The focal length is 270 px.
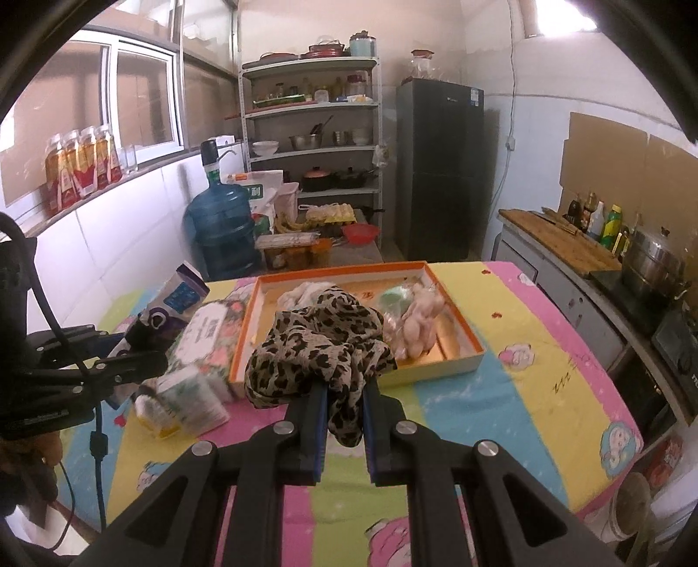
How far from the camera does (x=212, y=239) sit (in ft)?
3.234

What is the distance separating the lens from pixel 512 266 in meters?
0.517

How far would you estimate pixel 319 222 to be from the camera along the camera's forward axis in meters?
1.450

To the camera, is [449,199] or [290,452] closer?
[290,452]

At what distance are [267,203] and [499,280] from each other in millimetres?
1198

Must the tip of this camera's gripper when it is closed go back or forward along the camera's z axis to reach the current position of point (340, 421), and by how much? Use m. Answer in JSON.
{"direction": "back", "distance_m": 0.025}

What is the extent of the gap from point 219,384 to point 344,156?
220.1cm

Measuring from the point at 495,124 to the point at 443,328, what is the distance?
211.3cm

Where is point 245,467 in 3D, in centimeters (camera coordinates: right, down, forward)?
(-2.7, 4.4, 5.9)

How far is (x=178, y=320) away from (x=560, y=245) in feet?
3.757

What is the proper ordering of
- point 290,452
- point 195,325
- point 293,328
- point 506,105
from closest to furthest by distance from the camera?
point 290,452 → point 293,328 → point 195,325 → point 506,105

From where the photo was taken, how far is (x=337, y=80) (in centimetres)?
163.1

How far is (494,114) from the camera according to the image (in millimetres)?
1462

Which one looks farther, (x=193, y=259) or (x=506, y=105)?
(x=506, y=105)

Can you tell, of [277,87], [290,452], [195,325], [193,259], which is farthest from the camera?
[277,87]

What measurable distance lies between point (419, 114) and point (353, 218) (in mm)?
910

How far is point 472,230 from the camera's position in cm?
202.3

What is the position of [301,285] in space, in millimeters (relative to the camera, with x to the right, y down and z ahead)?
(-72, -32, 430)

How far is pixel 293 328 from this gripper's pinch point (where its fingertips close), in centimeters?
3.7

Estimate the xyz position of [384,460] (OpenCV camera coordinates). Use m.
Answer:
(0.011, 0.045, 0.068)

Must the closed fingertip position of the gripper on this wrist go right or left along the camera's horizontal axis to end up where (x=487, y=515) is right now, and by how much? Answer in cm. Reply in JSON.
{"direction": "right", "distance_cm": 3.4}

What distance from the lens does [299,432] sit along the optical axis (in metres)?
0.078

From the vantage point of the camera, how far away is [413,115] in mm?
1436

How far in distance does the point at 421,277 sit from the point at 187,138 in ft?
4.183

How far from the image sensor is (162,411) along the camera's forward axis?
0.822 feet

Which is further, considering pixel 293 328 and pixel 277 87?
pixel 277 87

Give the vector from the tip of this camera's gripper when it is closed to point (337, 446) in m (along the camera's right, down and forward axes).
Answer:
(-0.009, 0.107, 0.116)
